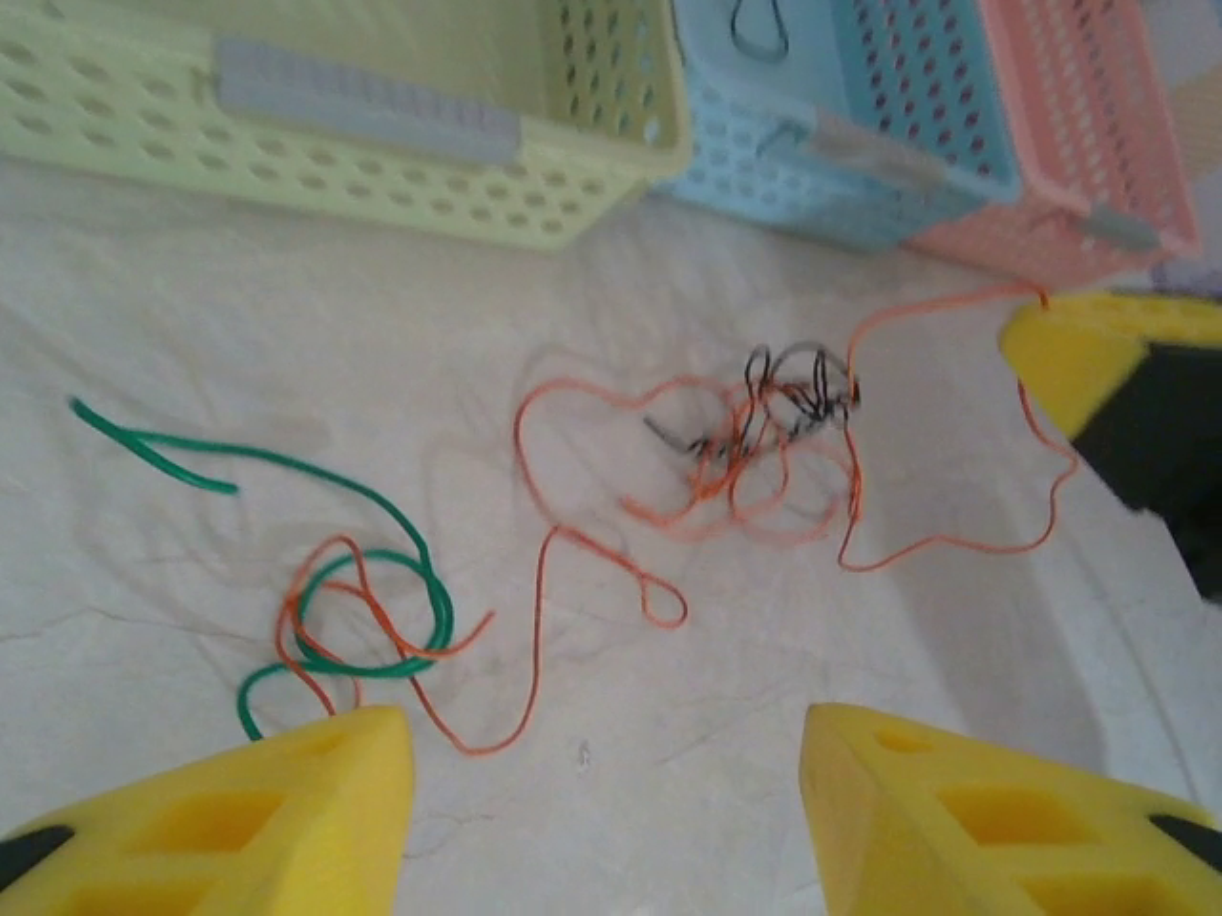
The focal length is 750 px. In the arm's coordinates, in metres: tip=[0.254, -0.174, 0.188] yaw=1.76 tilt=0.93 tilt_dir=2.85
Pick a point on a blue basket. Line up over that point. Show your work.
Blue basket: at (871, 109)
Going straight down, the gripper lands at: (317, 730)
Offset right in the image: about 0.266 m
Offset up in the image: about 0.337 m
Image right, in the arm's axes = (cos(yaw), sin(yaw)) = (cos(1.76), sin(1.76)) = (-0.188, 0.982)
Image up, in the arm's axes = (-sin(yaw), cos(yaw)) = (-0.982, -0.188)
Move = offset right * image right + offset up * image up = 0.266 * (-0.188, 0.982) + 0.337 * (-0.982, -0.188) = (-0.381, 0.198) m
Goal = tip + move = (0.254, -0.174) + (-0.381, 0.198) = (-0.127, 0.024) m
Length of the move = sqrt((-0.381)^2 + 0.198^2) = 0.429 m
Lined up to begin with (within 0.02 m)? 0.429 >= 0.02, so no
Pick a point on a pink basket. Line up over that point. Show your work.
Pink basket: at (1100, 210)
Going straight down, the gripper lands at: (317, 730)
Offset right in the image: about 0.355 m
Offset up in the image: about 0.258 m
Image right, in the arm's axes = (cos(yaw), sin(yaw)) = (cos(1.76), sin(1.76)) = (-0.188, 0.982)
Image up, in the arm's axes = (-sin(yaw), cos(yaw)) = (-0.982, -0.188)
Move = offset right * image right + offset up * image up = 0.355 * (-0.188, 0.982) + 0.258 * (-0.982, -0.188) = (-0.320, 0.300) m
Goal = tip + move = (0.254, -0.174) + (-0.320, 0.300) = (-0.066, 0.126) m
Length of the move = sqrt((-0.320)^2 + 0.300^2) = 0.439 m
Lined up to begin with (within 0.02 m)? 0.439 >= 0.02, so no
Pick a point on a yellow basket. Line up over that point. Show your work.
Yellow basket: at (510, 153)
Going straight down, the gripper lands at: (317, 730)
Offset right in the image: about 0.019 m
Offset up in the image: about 0.158 m
Image right, in the arm's axes = (cos(yaw), sin(yaw)) = (cos(1.76), sin(1.76)) = (-0.188, 0.982)
Image up, in the arm's axes = (-sin(yaw), cos(yaw)) = (-0.982, -0.188)
Move = offset right * image right + offset up * image up = 0.019 * (-0.188, 0.982) + 0.158 * (-0.982, -0.188) = (-0.159, -0.011) m
Goal = tip + move = (0.254, -0.174) + (-0.159, -0.011) = (0.095, -0.185) m
Length of the move = sqrt((-0.159)^2 + (-0.011)^2) = 0.159 m
Lined up to begin with (within 0.02 m)? 0.159 >= 0.02, so no
